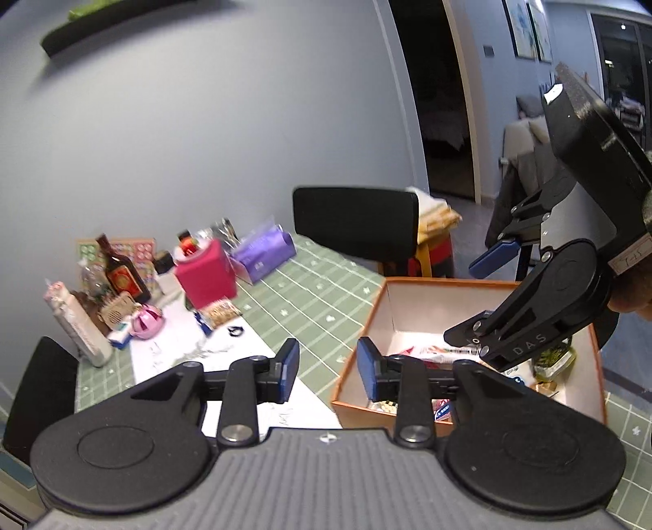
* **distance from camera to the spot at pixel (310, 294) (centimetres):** 65
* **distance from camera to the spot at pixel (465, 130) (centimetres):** 268
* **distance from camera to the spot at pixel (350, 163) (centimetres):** 118
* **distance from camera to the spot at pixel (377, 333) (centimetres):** 42
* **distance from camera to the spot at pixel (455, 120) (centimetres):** 267
